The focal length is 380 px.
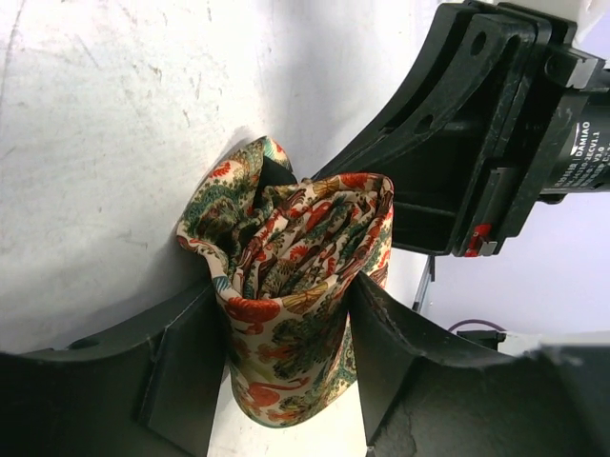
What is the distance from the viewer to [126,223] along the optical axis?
0.356 feet

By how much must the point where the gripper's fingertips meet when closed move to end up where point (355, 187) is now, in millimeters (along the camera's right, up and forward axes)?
(26, 36, 2)

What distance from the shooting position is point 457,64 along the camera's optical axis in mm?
142

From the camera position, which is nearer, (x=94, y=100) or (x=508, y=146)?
(x=94, y=100)

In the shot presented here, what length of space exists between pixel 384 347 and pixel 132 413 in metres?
0.051

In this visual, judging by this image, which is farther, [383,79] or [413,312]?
[383,79]

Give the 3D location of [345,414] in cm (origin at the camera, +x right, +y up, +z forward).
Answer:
(3.6, -15.2, 31.2)

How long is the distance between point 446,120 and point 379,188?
0.119ft

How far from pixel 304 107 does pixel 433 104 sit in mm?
85

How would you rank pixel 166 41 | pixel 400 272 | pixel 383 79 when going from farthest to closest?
pixel 400 272 → pixel 383 79 → pixel 166 41

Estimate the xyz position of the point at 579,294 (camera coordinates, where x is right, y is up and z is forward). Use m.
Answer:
(0.533, -0.120, 0.715)

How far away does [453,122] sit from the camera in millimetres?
149

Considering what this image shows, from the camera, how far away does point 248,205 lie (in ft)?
0.499

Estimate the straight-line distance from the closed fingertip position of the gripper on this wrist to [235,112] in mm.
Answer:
71

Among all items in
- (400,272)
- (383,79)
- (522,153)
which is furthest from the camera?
(400,272)

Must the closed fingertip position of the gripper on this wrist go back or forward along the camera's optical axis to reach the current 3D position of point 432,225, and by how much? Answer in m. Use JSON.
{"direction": "forward", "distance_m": 0.032}

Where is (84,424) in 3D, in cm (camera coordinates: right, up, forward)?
(-3.3, -2.9, 5.6)

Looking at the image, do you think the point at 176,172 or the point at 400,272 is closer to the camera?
the point at 176,172

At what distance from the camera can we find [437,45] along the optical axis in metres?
0.158

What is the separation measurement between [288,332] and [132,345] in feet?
0.173

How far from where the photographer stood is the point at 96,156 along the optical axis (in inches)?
3.90

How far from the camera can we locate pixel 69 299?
9.4 cm

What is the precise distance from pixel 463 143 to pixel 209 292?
12.1cm

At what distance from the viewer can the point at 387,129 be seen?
0.170 m

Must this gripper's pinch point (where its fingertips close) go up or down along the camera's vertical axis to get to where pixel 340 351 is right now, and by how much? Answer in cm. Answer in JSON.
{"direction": "down", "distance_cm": 2.7}

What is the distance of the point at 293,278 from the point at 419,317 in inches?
2.11

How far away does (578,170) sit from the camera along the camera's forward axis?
158 mm
